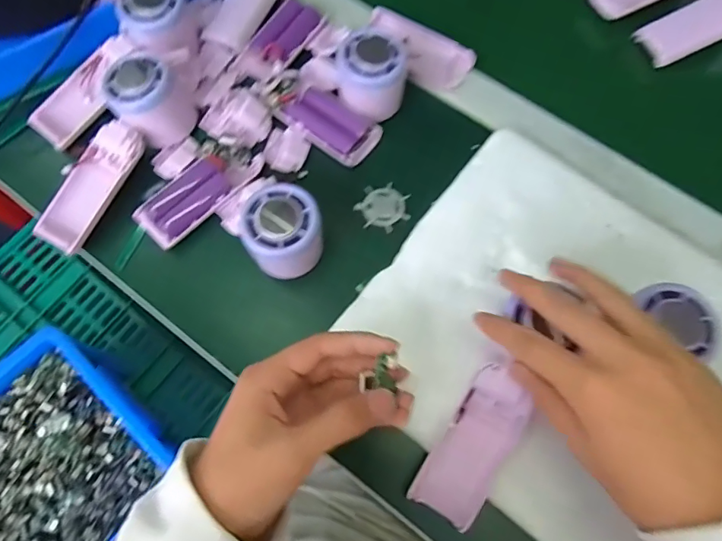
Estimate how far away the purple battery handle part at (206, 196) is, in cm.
38.5
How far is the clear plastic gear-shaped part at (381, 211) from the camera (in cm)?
39.4
